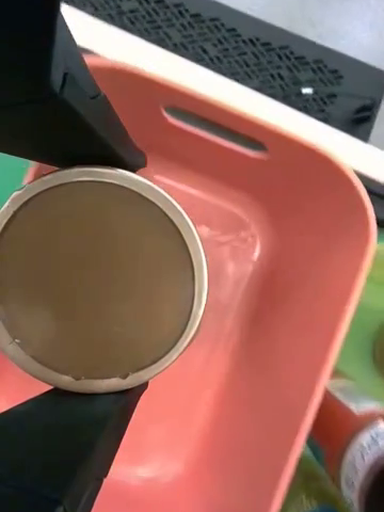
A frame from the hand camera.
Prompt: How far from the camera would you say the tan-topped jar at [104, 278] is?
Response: It's about 91 millimeters away.

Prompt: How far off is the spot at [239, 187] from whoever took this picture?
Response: It's about 191 millimeters away.

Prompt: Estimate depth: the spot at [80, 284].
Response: Roughly 90 millimeters.

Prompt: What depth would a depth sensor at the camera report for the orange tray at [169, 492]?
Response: It's 199 millimeters away.

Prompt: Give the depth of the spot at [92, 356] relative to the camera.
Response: 90 millimeters, roughly.

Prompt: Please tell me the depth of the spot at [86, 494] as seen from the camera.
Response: Looks like 69 millimeters.

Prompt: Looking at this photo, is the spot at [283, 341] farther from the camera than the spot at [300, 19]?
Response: No.

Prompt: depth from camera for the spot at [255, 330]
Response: Maybe 194 millimeters.

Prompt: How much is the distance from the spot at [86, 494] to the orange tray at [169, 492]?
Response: roughly 156 millimeters

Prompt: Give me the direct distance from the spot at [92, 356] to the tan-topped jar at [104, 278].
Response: My estimate is 20 millimeters.

